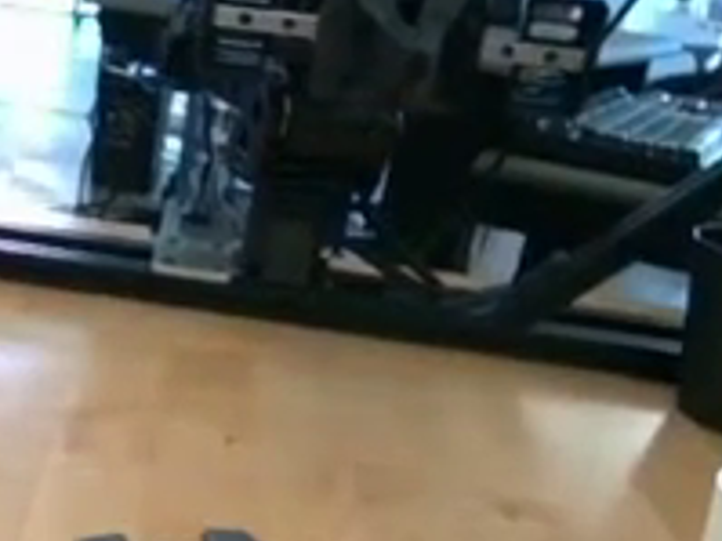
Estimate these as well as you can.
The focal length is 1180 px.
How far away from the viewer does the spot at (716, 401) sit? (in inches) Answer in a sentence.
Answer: The z-distance from the camera to the spot at (716, 401) is 28.0 inches.
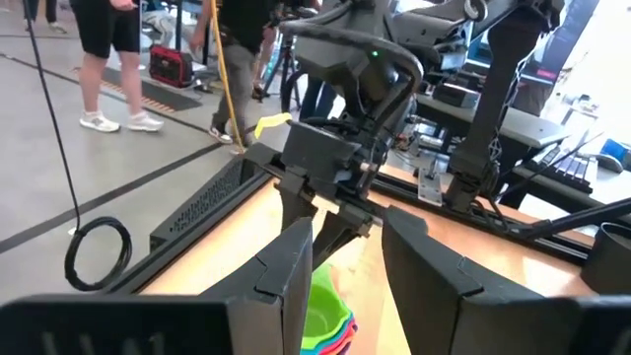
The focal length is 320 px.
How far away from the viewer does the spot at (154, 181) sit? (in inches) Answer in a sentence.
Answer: The z-distance from the camera to the spot at (154, 181) is 78.0 inches.
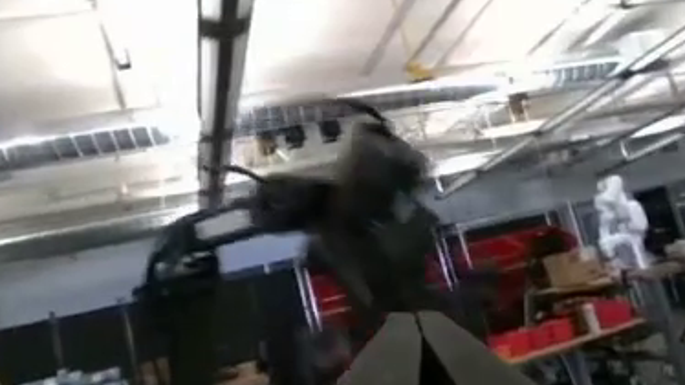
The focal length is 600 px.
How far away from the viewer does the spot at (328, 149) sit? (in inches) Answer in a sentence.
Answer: The z-distance from the camera to the spot at (328, 149) is 163.8 inches.
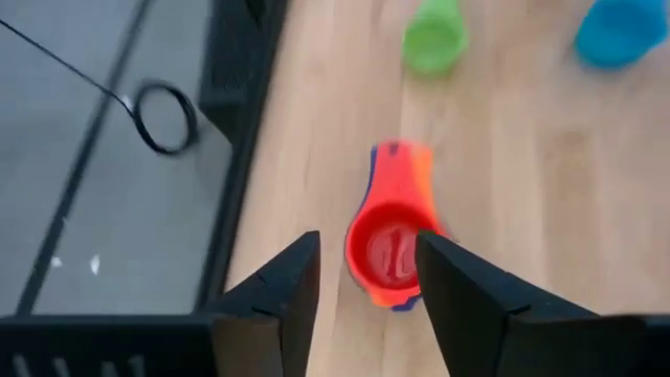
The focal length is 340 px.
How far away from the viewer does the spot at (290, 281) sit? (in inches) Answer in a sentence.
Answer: The z-distance from the camera to the spot at (290, 281) is 2.8 inches.
